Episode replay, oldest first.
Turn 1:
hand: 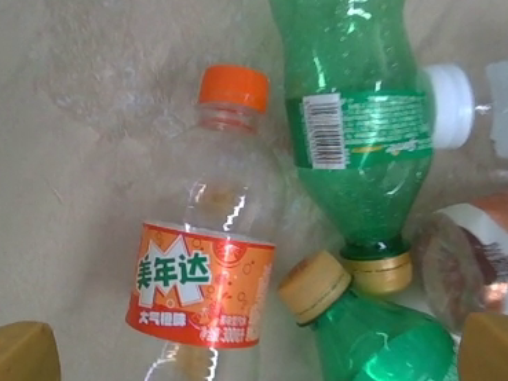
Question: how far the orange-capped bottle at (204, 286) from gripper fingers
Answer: It's 11.3 centimeters.

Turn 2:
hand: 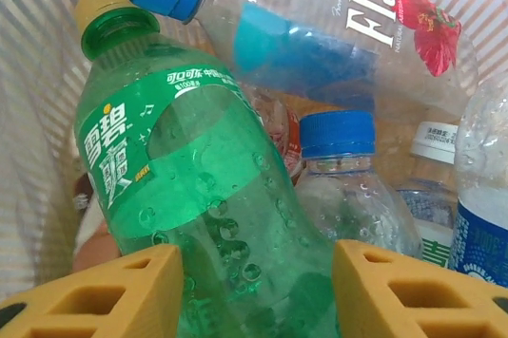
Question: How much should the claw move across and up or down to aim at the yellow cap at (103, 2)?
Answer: 5.7 centimeters to the left and 5.2 centimeters up in the gripper's own frame.

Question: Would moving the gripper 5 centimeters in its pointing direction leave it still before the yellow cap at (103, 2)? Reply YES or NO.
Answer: YES

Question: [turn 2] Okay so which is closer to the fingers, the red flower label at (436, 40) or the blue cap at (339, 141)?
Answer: The closer one is the blue cap.

